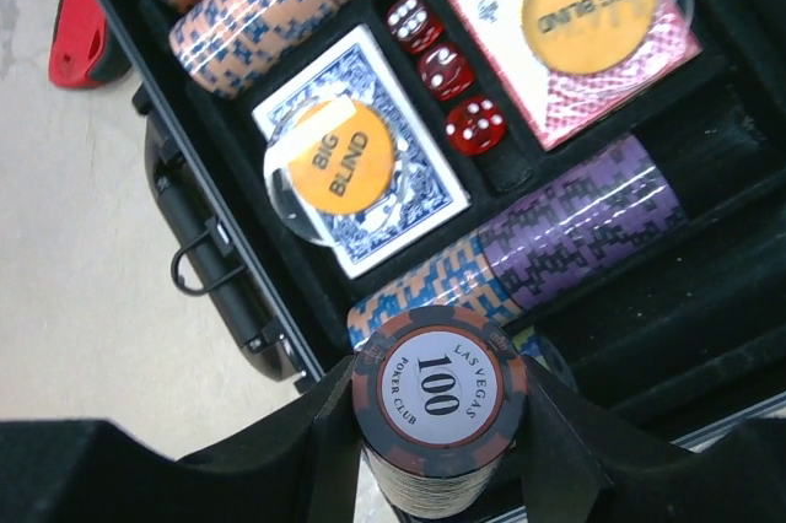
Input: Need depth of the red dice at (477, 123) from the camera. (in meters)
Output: about 0.21 m
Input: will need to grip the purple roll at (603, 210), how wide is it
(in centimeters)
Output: about 4 cm
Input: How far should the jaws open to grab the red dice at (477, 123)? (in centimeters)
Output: about 2 cm
